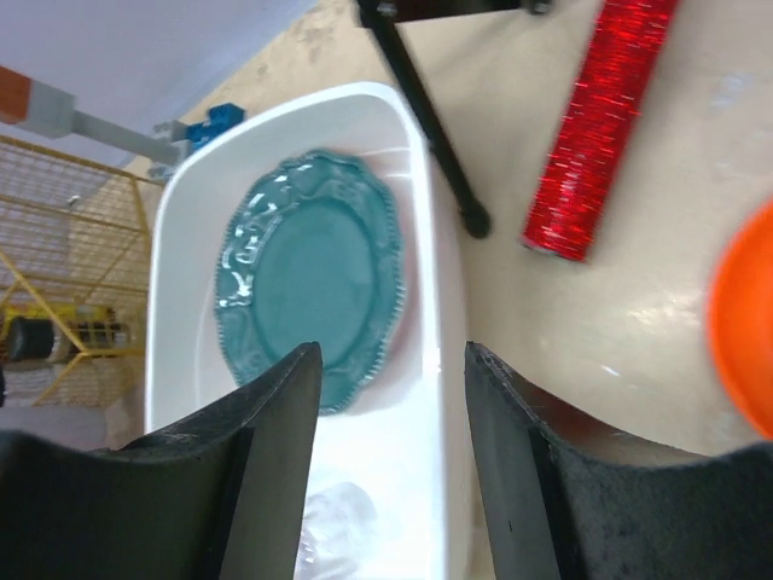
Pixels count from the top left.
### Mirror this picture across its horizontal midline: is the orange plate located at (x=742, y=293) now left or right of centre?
right

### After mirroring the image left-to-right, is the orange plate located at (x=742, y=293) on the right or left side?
left

